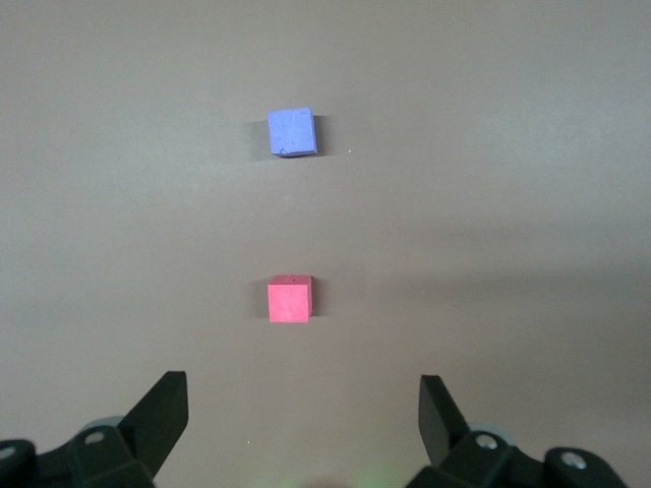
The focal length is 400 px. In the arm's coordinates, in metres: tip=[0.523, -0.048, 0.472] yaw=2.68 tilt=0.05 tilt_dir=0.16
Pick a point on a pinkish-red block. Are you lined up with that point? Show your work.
Pinkish-red block: pixel (290, 290)
Spot straight below the gripper: (334, 252)
Offset right in the picture ≈ -0.064 m
Offset up in the picture ≈ -0.049 m
Picture right, in the arm's axes = (cos(yaw), sin(yaw)) = (cos(2.68), sin(2.68)) = (-0.895, 0.445)
Picture up, in the arm's axes = (-sin(yaw), cos(yaw)) = (-0.445, -0.895)
Move = offset right × picture right + offset up × picture up = -0.064 × (-0.895, 0.445) + (-0.049) × (-0.445, -0.895) = (0.079, 0.015) m
Target = tip + move = (0.523, -0.048) + (0.079, 0.015) = (0.602, -0.033) m
Length of the move = √(0.079² + 0.015²) = 0.080 m
Lined up (within 0.02 m)? 0.080 ≥ 0.02, so no
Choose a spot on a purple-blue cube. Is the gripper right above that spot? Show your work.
Purple-blue cube: pixel (292, 136)
Spot straight below the gripper: (334, 252)
Offset right in the picture ≈ -0.054 m
Offset up in the picture ≈ 0.173 m
Picture right, in the arm's axes = (cos(yaw), sin(yaw)) = (cos(2.68), sin(2.68)) = (-0.895, 0.445)
Picture up, in the arm's axes = (-sin(yaw), cos(yaw)) = (-0.445, -0.895)
Move = offset right × picture right + offset up × picture up = -0.054 × (-0.895, 0.445) + 0.173 × (-0.445, -0.895) = (-0.029, -0.179) m
Target = tip + move = (0.523, -0.048) + (-0.029, -0.179) = (0.494, -0.227) m
Length of the move = √((-0.029)² + (-0.179)²) = 0.181 m
Lined up (within 0.02 m)? 0.181 ≥ 0.02, so no
